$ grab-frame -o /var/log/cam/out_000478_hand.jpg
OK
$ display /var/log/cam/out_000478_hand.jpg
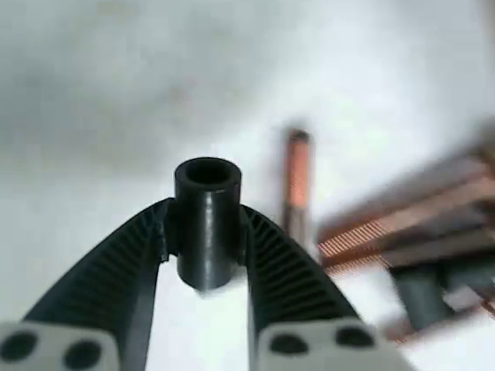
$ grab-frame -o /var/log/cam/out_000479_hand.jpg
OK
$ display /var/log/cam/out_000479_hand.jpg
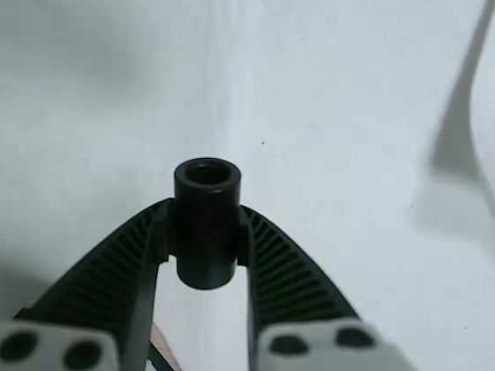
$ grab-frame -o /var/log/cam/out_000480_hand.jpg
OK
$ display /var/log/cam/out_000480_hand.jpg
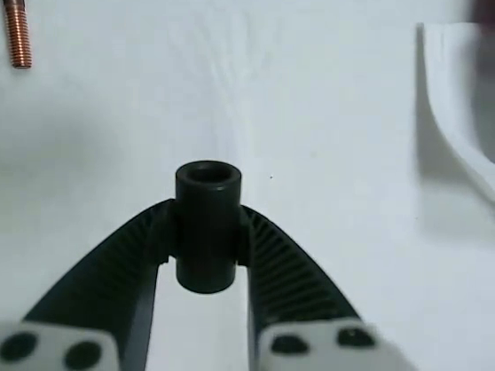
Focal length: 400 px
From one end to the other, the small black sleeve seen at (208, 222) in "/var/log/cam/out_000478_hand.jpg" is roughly 4.4 cm.
